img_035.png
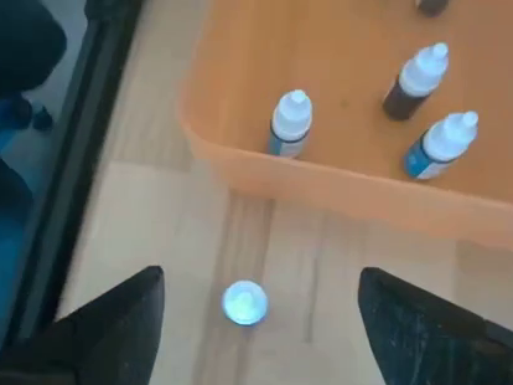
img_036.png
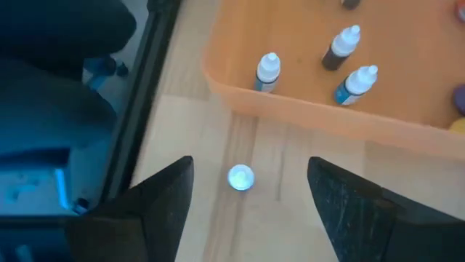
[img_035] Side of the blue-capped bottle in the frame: right.
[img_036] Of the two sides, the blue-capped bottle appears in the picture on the right.
